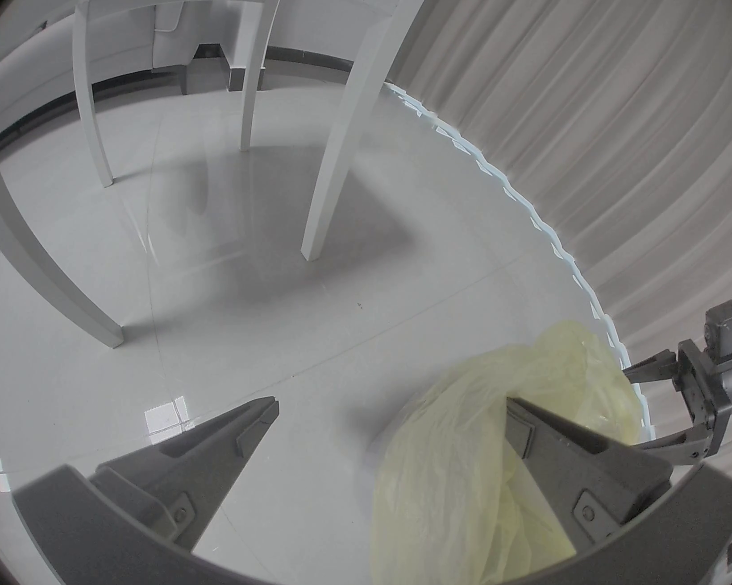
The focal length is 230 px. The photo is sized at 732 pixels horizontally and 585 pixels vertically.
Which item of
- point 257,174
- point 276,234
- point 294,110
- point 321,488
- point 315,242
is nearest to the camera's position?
point 321,488

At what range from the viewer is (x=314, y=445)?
0.266 meters

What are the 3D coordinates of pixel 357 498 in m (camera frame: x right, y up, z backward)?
(-0.015, -0.274, -0.245)

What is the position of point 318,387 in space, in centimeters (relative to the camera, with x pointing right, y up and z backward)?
(-6.7, -13.2, -30.5)

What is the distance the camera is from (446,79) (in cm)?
107.8

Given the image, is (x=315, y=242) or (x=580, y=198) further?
(x=580, y=198)

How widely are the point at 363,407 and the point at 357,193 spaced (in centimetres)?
47.3

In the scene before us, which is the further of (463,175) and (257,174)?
(463,175)

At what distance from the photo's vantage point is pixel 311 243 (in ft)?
1.174

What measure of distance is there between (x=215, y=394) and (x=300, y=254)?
25.7cm

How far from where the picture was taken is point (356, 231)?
0.477 meters

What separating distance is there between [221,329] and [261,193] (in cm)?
29.5

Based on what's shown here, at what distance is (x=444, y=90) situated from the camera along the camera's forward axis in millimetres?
1139

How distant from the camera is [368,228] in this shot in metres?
0.495

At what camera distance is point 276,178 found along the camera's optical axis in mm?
474

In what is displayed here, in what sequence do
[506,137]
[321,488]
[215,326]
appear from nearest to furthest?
[321,488], [215,326], [506,137]

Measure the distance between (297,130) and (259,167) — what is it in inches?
9.96

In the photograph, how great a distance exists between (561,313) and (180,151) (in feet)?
4.096

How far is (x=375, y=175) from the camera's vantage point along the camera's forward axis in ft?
2.039

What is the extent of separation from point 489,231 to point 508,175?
2.302 ft

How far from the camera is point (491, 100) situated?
945 millimetres

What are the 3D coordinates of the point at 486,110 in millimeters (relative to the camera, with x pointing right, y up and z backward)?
(680, 1046, -995)

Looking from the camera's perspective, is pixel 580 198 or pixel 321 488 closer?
pixel 321 488
